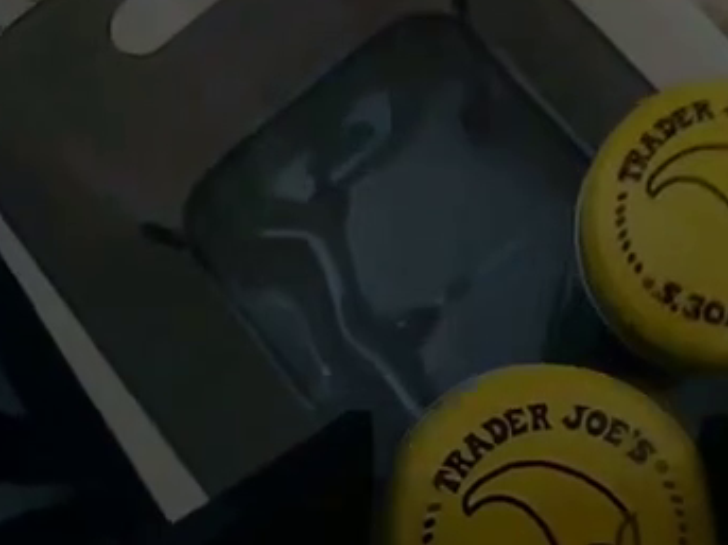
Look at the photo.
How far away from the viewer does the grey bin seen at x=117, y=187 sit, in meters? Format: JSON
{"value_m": 0.258}
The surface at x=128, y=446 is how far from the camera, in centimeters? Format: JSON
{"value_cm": 23.8}
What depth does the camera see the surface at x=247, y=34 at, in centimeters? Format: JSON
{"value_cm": 25.7}
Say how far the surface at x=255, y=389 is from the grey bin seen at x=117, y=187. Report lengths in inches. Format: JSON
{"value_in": 3.4}
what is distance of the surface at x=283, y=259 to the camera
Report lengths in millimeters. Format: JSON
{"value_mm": 237}
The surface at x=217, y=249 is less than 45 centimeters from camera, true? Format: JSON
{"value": true}
